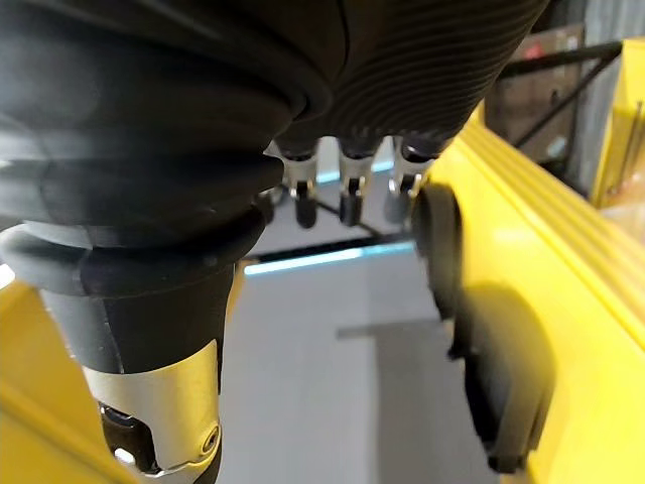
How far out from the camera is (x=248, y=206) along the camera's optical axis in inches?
2.92

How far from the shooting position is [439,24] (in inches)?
2.42

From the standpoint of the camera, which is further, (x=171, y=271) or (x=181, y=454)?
(x=181, y=454)

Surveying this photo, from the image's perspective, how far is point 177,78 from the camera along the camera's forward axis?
0.148ft

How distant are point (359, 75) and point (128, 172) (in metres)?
0.054

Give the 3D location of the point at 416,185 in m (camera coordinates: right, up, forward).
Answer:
(0.054, 0.037, 0.162)

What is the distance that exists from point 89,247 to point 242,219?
0.031 m

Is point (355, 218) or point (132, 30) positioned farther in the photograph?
point (355, 218)

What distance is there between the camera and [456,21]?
62mm

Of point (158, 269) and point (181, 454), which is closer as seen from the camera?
point (158, 269)

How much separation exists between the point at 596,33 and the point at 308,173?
135.1 centimetres

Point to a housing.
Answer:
[504, 374]

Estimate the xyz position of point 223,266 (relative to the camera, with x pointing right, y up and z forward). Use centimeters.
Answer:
(-2.1, -0.3, 6.9)

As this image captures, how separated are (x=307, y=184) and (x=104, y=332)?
12.2 centimetres

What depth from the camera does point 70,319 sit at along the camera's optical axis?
0.214ft

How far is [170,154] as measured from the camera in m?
0.053

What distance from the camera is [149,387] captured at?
8.3 centimetres

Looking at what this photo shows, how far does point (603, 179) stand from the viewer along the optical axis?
0.803 meters
